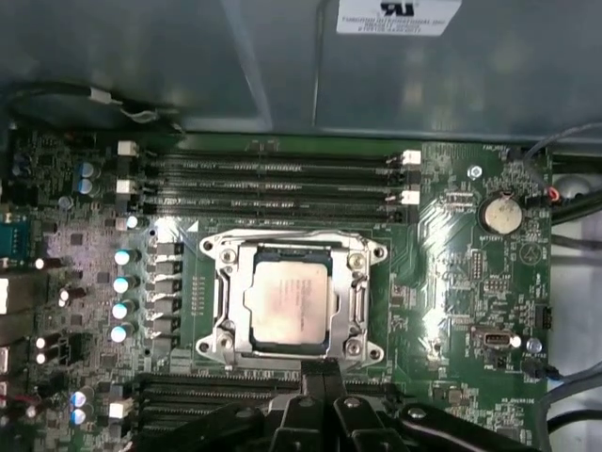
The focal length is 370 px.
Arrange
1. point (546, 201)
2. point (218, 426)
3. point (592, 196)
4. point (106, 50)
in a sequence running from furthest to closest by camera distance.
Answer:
point (592, 196) → point (546, 201) → point (106, 50) → point (218, 426)

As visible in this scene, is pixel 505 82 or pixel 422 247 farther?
pixel 422 247

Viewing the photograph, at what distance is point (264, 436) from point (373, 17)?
0.382 ft

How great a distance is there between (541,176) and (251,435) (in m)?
0.18

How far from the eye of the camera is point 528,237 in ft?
0.67

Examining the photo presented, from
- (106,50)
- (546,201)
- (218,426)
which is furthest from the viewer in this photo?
(546,201)

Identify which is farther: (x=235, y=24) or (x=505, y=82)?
(x=505, y=82)

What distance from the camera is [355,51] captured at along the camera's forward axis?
0.12 m

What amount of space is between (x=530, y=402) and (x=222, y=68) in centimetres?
22.9

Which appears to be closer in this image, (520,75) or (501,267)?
(520,75)

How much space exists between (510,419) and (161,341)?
19.5 centimetres

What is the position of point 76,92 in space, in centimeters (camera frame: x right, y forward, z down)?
(-9.5, 15.7, -5.8)

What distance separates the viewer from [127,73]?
0.14 meters

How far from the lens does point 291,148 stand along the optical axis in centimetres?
20.7

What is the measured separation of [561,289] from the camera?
21.9cm

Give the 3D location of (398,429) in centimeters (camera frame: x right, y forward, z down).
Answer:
(2.8, 10.6, 5.7)

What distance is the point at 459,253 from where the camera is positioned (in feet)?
0.67

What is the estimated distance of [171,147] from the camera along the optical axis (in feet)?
0.68

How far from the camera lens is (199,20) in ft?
0.34

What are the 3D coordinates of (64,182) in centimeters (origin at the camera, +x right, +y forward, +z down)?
(-13.2, 20.8, -2.7)

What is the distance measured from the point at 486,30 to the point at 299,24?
0.168ft

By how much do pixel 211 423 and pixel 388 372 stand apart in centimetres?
12.9

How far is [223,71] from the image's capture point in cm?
13.6
